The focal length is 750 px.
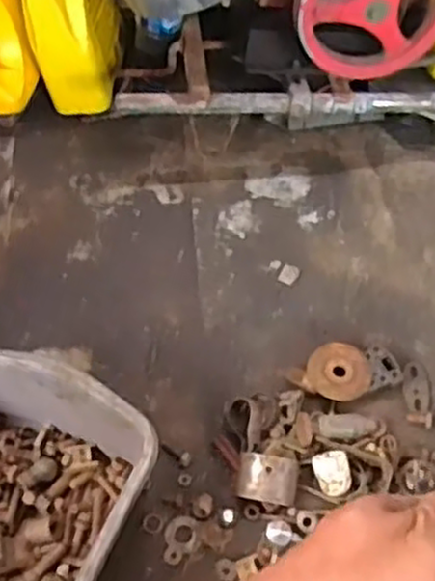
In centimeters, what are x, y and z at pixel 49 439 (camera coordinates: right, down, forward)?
(-18.4, 16.3, 80.7)

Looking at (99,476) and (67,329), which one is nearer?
(99,476)

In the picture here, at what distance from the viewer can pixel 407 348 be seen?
0.892 m

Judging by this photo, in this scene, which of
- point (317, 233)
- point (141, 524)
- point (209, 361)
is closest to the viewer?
point (141, 524)

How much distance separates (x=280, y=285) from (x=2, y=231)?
38.1cm

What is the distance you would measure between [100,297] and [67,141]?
0.877 ft

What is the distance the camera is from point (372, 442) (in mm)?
816

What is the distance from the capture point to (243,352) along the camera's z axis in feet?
2.954

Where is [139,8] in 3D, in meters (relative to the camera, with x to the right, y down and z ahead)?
(-0.099, -0.355, 0.937)

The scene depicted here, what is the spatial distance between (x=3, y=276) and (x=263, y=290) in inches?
13.30

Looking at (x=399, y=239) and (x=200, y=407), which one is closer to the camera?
(x=200, y=407)

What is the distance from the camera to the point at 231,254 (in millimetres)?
970

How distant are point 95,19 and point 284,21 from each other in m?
0.261

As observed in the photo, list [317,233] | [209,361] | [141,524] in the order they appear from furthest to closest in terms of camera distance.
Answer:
1. [317,233]
2. [209,361]
3. [141,524]

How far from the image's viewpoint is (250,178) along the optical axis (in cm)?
104.4

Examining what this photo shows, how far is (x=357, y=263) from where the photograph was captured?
958 mm

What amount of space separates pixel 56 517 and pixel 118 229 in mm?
395

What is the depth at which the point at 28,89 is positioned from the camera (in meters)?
1.049

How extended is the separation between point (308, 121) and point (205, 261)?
0.267 meters

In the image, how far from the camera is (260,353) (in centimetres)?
90.2

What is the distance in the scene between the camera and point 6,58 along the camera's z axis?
100.8 centimetres

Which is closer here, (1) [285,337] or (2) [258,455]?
(2) [258,455]

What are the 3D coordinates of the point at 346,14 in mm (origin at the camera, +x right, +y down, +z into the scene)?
(149, -319, 880)
